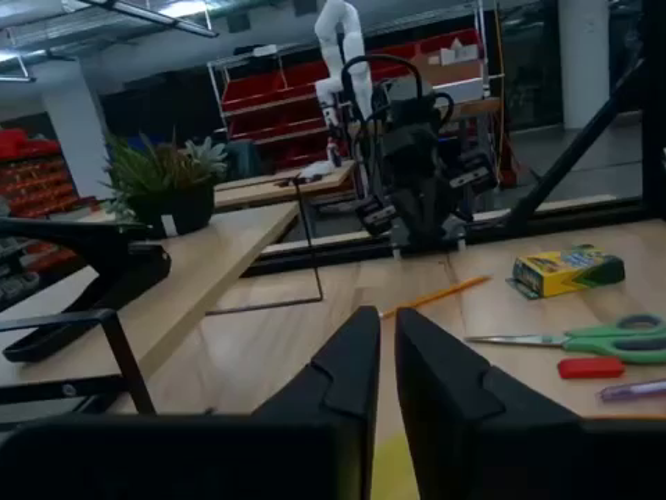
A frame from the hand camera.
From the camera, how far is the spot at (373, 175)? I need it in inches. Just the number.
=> 23.5
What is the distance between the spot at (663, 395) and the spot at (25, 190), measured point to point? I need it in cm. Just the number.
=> 473.7
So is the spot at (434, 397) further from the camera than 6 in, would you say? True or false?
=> false
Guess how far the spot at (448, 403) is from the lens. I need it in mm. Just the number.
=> 68
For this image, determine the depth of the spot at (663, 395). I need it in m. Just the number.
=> 0.321
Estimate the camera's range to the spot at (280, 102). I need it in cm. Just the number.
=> 359.7
